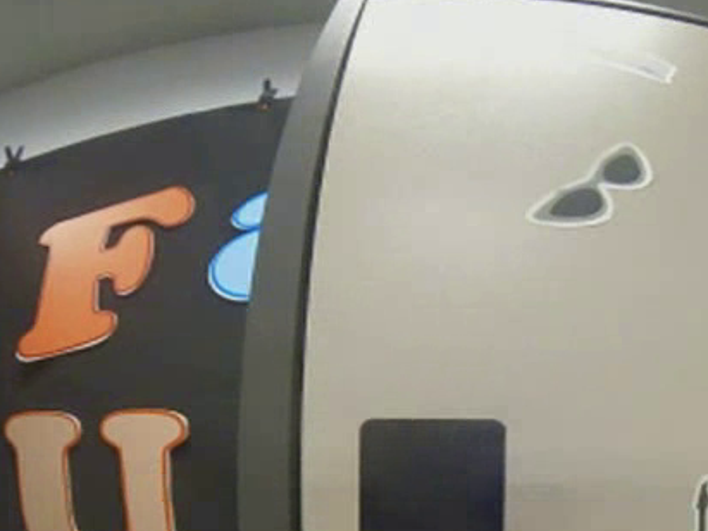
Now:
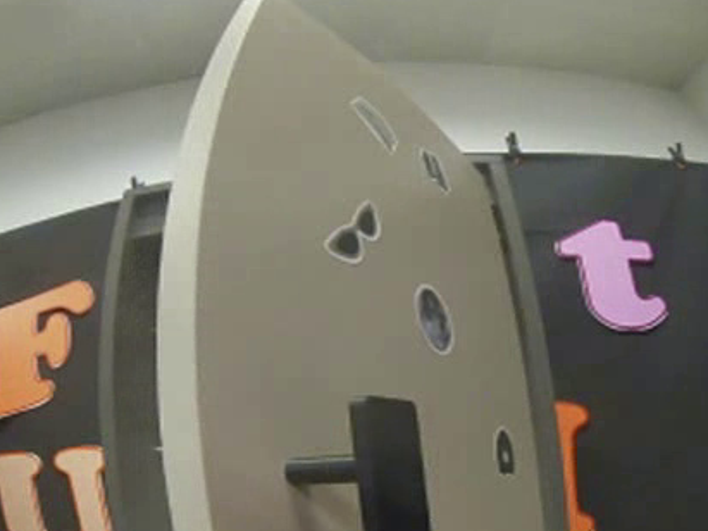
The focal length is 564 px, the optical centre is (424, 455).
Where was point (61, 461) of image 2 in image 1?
[110, 428]
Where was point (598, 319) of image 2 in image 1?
out of view
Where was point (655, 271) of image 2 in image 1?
out of view
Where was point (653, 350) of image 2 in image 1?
out of view
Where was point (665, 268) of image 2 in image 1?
out of view
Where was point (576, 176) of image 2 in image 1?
out of view
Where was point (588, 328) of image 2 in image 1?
out of view
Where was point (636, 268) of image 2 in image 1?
out of view
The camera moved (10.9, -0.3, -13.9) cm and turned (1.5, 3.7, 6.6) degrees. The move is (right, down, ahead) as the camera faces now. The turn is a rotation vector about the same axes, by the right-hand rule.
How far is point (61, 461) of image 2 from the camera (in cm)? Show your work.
Match in image 1: (110, 428)
Lens distortion: too large to triangulate
Depth ≈ 82.4 cm
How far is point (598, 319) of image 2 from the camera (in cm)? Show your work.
Match in image 1: out of view, so can't triangulate
Depth ≈ 95.4 cm
